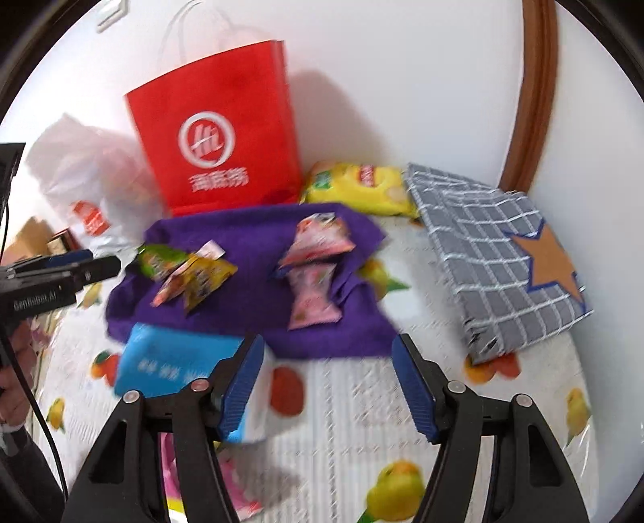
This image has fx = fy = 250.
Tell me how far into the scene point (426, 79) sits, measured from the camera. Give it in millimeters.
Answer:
303
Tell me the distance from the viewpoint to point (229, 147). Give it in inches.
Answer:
11.1
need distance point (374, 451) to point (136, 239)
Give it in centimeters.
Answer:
49.1
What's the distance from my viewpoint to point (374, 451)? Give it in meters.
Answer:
0.177
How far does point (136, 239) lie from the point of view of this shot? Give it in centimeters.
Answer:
35.9
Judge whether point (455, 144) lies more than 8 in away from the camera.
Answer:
Yes
